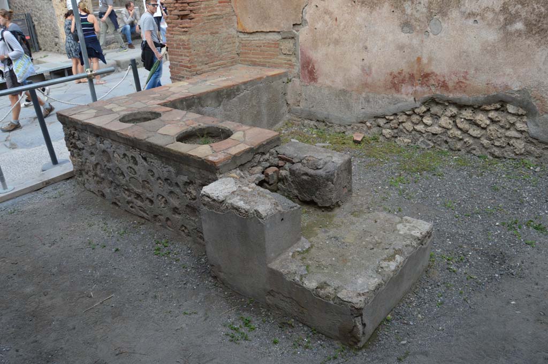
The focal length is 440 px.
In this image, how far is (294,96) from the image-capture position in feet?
20.8

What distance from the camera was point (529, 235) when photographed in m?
3.62

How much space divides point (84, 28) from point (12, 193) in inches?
209

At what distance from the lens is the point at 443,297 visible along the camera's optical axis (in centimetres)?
309

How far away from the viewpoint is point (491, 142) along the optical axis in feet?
15.7

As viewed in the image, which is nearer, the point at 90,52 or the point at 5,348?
the point at 5,348

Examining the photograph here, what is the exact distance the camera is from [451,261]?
3420 millimetres

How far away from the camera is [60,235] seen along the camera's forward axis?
13.8 feet

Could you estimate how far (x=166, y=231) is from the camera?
409cm

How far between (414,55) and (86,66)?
4603 mm

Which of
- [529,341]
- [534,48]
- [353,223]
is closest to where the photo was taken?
[529,341]

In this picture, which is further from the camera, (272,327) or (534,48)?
(534,48)

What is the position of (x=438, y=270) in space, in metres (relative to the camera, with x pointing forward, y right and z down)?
(3.35, 1.24, 0.66)

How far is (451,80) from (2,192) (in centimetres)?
508

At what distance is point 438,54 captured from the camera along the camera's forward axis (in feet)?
15.8

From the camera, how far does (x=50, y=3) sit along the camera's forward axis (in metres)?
13.3

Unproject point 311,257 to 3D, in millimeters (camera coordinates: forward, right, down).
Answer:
(2963, 252, 507)

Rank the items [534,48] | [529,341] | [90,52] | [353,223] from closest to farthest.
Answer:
1. [529,341]
2. [353,223]
3. [534,48]
4. [90,52]

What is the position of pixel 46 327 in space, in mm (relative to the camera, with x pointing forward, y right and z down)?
(3088, -1578, 1011)

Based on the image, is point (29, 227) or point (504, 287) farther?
point (29, 227)

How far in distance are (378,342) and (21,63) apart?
21.3 feet

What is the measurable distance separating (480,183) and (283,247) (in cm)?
248

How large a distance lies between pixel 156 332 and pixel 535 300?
8.44ft
